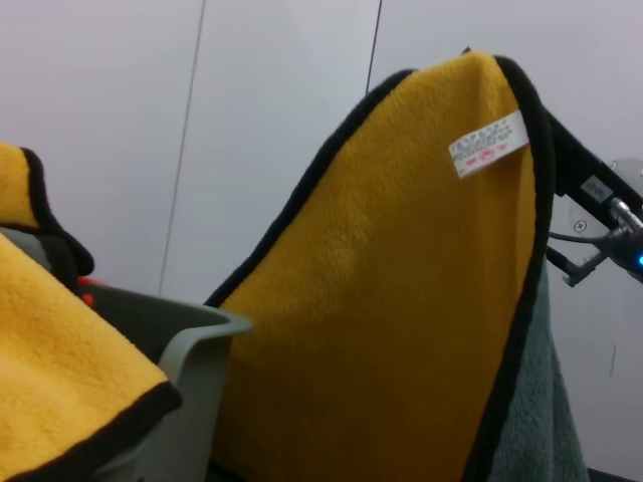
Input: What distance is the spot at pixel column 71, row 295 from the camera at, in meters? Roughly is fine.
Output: 0.20
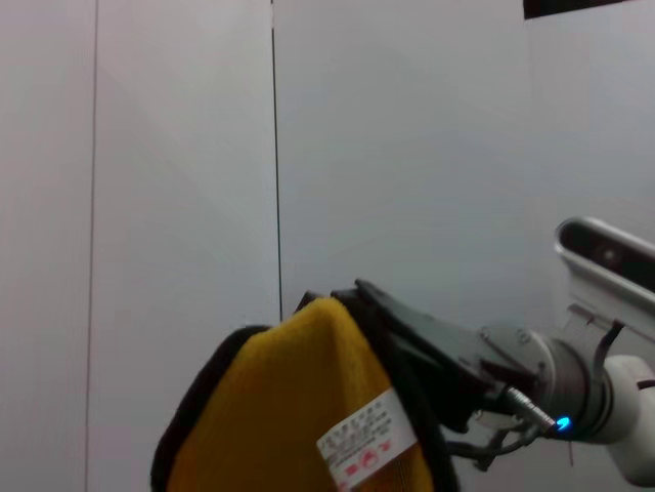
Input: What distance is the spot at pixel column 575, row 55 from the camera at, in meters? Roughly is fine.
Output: 1.37
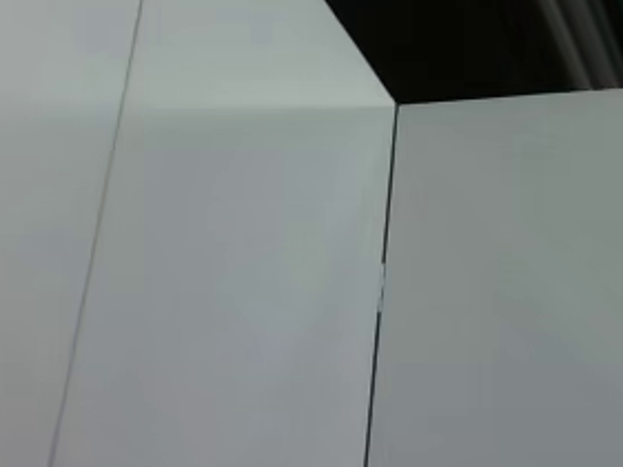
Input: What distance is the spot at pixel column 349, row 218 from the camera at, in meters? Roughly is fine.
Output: 1.05
